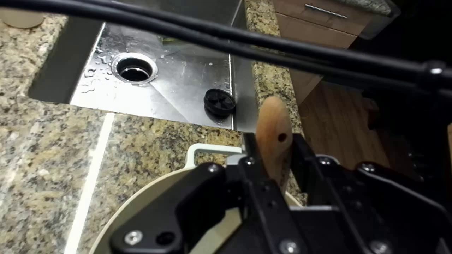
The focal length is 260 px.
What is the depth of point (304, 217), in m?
0.097
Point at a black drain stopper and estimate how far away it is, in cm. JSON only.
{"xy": [219, 101], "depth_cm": 68.0}
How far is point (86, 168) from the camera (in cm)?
35.7
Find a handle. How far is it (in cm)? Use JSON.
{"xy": [333, 13], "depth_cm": 109.2}
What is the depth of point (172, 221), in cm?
9.1
